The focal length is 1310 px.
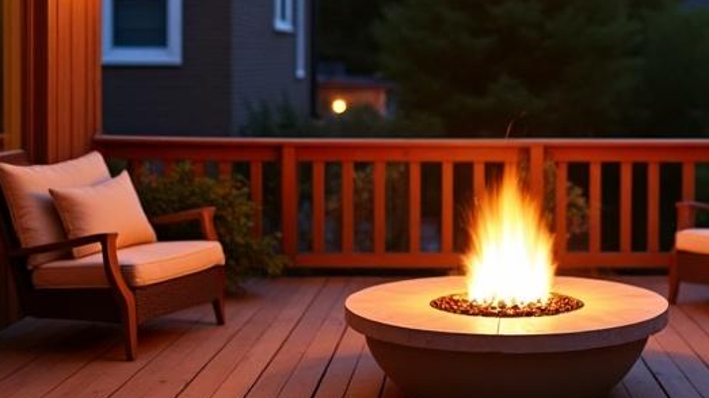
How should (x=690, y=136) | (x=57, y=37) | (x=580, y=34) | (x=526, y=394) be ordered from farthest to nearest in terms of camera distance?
(x=690, y=136), (x=580, y=34), (x=57, y=37), (x=526, y=394)

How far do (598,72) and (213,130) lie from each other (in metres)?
7.98

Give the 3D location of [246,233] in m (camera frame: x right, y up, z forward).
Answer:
(-0.58, -0.18, 7.10)

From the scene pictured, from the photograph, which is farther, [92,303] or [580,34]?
[580,34]

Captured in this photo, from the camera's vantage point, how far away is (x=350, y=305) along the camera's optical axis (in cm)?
486

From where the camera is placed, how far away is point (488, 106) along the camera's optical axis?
18.2 m

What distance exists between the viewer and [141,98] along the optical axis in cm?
1249

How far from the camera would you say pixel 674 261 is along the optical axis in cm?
672

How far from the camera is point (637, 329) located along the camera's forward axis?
4490 mm

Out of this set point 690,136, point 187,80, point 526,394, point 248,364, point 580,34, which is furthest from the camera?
point 690,136

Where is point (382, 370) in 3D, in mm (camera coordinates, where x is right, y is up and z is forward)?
(112, -652, 5019)

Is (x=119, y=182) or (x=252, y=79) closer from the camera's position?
(x=119, y=182)

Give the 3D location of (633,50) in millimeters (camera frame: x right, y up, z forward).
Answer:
(4809, 2554, 22097)

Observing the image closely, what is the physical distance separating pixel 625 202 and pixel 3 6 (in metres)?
3.67

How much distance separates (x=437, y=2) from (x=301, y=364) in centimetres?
1357

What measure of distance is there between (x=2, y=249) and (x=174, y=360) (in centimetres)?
122

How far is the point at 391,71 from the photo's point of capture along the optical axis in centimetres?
1903

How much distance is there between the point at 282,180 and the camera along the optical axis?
24.4 ft

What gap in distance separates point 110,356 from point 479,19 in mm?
13507

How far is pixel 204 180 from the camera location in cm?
705

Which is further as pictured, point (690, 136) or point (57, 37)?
point (690, 136)

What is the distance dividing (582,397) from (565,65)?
47.7 feet

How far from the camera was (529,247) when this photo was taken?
5.38m
